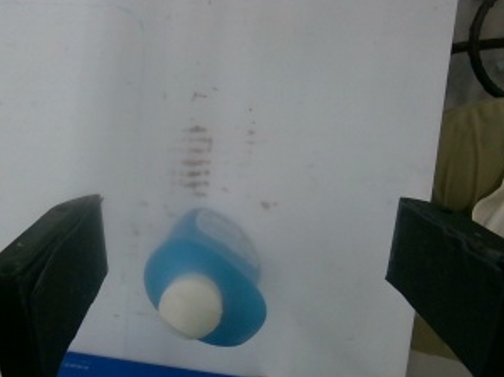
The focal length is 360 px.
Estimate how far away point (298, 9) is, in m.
0.36
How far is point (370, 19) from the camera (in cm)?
35.3
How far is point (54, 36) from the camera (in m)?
0.38
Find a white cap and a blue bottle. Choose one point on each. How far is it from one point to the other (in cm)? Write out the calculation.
White cap: pixel (190, 302), depth ≈ 18.7 cm
Blue bottle: pixel (201, 270), depth ≈ 20.5 cm
Offset in the image plane ≈ 1.4 cm
Depth offset = 20.5 − 18.7 = 1.8 cm
Total distance = √(offset in the image plane² + depth offset²) = √(1.4² + 1.8²) = 2.3 cm
